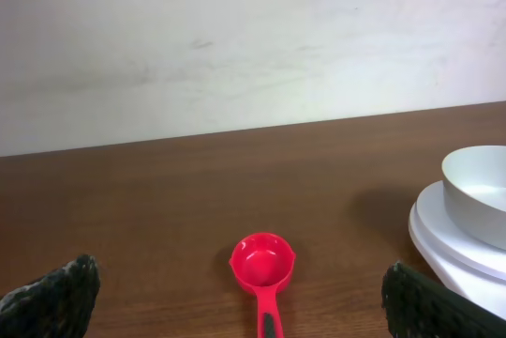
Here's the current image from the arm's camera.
up or down in the cam view to aim at the white scale at <494, 276>
down
is the white scale at <494, 276> left of the jaws
no
Could you tell me how far to the left or right the scoop at <262, 257> is from the fingers, in cm?
right: 1.7
